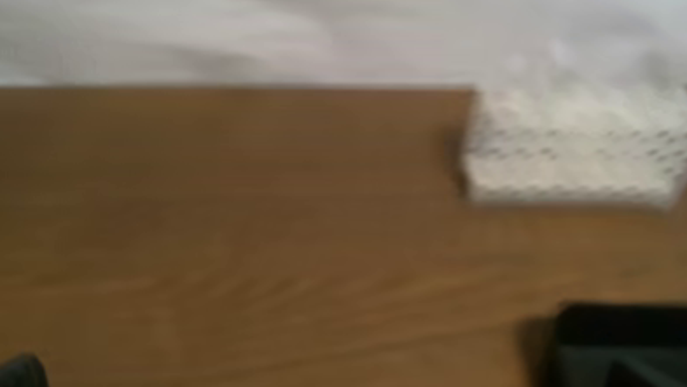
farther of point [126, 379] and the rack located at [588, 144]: The rack located at [588, 144]
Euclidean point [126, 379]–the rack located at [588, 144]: 0.384 m
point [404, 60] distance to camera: 0.611 m
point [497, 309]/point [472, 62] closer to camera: Point [497, 309]
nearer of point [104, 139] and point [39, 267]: Point [39, 267]
